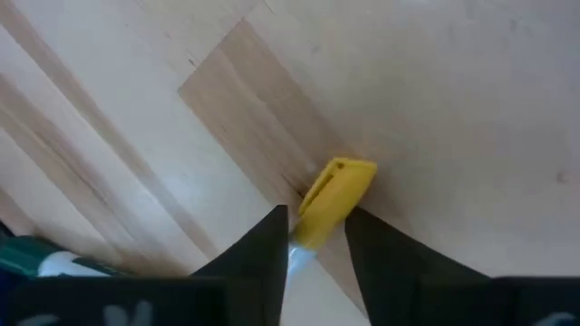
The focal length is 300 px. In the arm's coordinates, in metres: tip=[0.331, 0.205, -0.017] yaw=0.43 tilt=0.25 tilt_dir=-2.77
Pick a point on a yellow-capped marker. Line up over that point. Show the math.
Yellow-capped marker: at (334, 189)
Going straight down, the gripper lands at: (319, 214)
Error right in the picture ≈ 0.007 m
Error up in the picture ≈ 0.017 m
Picture right, in the arm's axes = (cos(yaw), sin(yaw)) = (cos(0.43), sin(0.43)) = (0.909, 0.417)
Picture up, in the arm's axes = (-sin(yaw), cos(yaw)) = (-0.417, 0.909)
Move = error right × picture right + error up × picture up = 0.007 × (0.909, 0.417) + 0.017 × (-0.417, 0.909) = (-0.001, 0.018) m
Goal = tip + move = (0.331, 0.205) + (-0.001, 0.018) = (0.330, 0.223) m
Length of the move = √((-0.001)² + 0.018²) = 0.018 m
Already lined up (within 0.02 m)? 0.018 < 0.02, so yes
